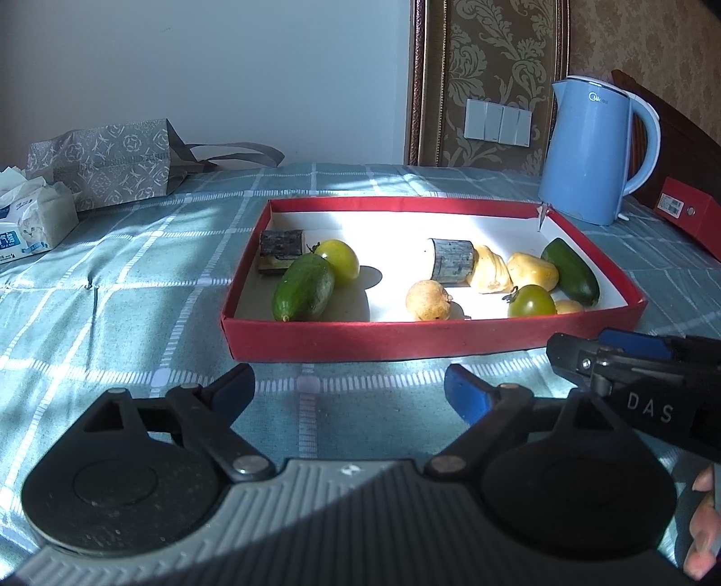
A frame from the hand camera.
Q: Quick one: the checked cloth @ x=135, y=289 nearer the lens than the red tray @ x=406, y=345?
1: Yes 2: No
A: 2
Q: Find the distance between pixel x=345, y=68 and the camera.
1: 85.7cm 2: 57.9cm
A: 2
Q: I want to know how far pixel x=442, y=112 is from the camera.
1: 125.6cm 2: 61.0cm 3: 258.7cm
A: 2
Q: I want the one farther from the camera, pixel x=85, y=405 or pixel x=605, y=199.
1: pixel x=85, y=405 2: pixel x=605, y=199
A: 2
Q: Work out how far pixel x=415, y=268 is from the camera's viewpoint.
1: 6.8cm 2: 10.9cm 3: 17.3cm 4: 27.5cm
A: 4
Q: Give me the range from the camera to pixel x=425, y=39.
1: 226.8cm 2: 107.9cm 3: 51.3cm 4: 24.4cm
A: 3
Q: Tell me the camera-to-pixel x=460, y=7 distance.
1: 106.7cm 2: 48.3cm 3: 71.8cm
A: 2
